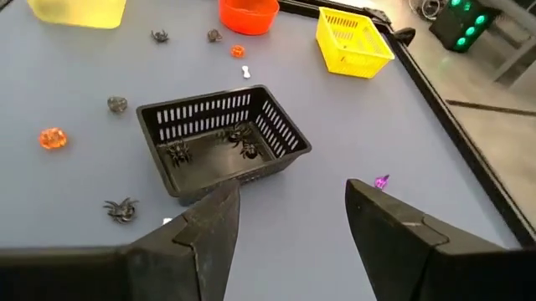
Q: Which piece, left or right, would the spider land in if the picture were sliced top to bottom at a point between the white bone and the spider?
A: Left
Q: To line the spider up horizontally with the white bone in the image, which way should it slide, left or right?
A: Right
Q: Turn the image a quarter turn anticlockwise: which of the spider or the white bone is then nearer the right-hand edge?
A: The spider
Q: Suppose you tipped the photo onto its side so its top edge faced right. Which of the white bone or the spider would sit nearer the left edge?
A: The spider
